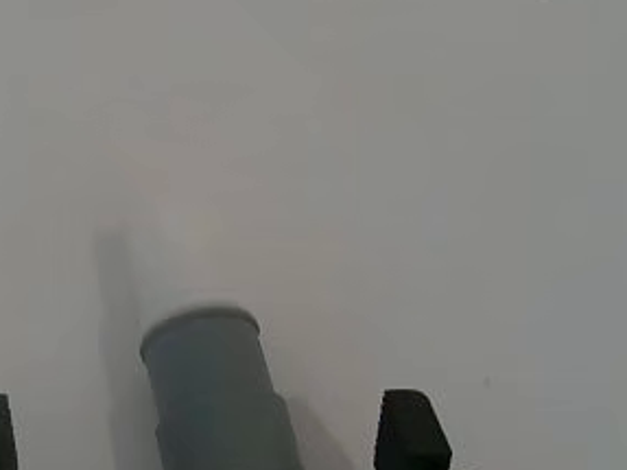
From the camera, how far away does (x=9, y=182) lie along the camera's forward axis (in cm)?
20.5

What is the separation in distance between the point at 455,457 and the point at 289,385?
39mm

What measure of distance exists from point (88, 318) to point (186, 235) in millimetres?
32

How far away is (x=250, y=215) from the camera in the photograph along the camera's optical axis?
0.212 m

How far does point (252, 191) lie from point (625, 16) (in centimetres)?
12.6

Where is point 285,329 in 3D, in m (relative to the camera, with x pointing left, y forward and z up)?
(0.007, 0.197, -0.022)

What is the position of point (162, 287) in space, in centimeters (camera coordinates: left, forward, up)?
(3.6, 20.0, -1.2)

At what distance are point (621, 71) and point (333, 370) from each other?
0.409 ft

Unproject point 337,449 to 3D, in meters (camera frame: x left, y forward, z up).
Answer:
(-0.005, 0.186, -0.046)

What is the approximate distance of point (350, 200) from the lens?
0.713ft

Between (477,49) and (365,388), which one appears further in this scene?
(477,49)

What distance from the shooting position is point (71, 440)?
7.05 inches

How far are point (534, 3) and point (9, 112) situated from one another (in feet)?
0.493

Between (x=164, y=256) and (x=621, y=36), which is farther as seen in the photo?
(x=621, y=36)

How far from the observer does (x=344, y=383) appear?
192 mm

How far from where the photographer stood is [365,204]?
217mm

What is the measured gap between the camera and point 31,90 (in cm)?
21.9

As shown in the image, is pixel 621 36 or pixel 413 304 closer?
pixel 413 304

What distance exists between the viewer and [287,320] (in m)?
0.199

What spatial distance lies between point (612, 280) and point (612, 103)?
0.055m

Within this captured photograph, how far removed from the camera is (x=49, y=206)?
204 millimetres
